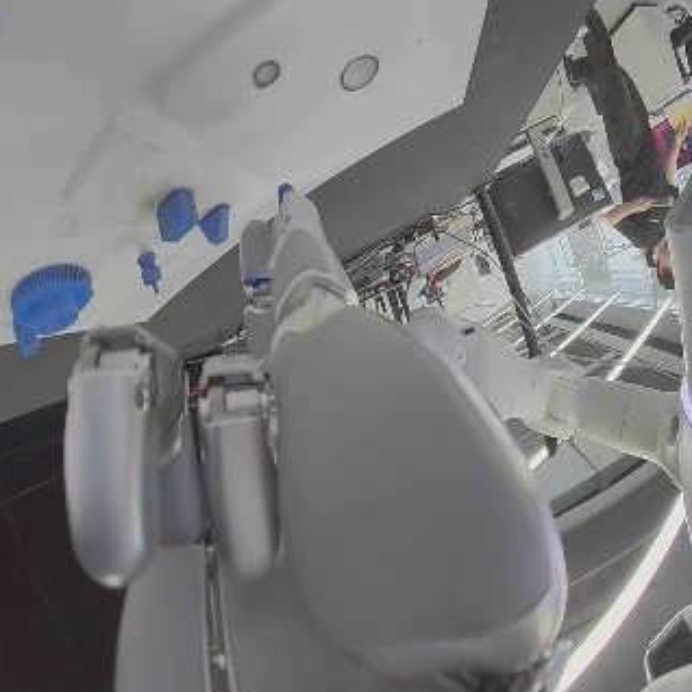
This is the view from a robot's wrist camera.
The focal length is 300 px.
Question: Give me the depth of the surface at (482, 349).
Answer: 34.7 cm

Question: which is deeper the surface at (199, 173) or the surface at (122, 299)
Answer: The surface at (122, 299)

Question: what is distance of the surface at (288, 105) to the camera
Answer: 13.0 cm

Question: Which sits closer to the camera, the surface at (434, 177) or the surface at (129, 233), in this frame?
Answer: The surface at (129, 233)

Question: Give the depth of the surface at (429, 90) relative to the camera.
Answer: 17.1 cm

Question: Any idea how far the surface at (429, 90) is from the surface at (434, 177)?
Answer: 21.1 cm

